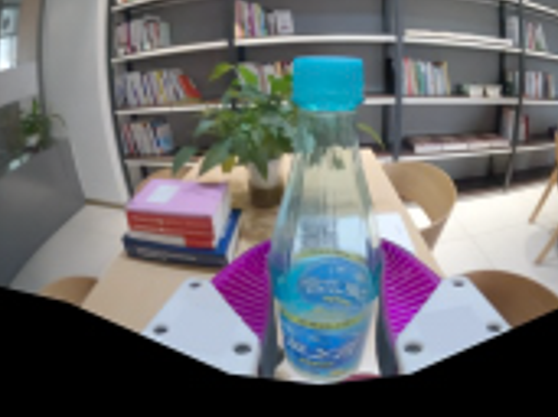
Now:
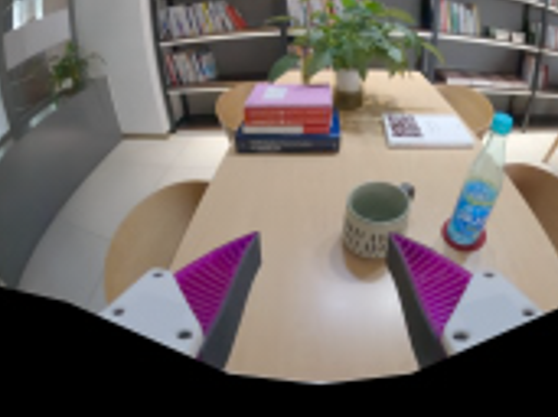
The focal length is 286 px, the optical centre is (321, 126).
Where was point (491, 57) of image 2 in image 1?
[464, 116]
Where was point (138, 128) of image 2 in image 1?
[99, 195]
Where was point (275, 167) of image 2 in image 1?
[155, 281]
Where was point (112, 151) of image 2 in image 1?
[75, 215]
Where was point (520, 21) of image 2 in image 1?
[495, 71]
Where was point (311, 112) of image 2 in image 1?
[190, 223]
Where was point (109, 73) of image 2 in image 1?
[71, 135]
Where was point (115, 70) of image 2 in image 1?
[76, 133]
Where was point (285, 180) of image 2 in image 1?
[159, 300]
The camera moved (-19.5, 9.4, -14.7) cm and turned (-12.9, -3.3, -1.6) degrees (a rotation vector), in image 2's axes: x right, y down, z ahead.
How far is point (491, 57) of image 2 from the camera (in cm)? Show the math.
Match in image 1: (464, 116)
Lens distortion: too large to triangulate
Estimated depth ≈ 223.1 cm
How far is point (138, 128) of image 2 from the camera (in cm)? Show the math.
Match in image 1: (99, 195)
Lens distortion: too large to triangulate
Estimated depth ≈ 224.3 cm
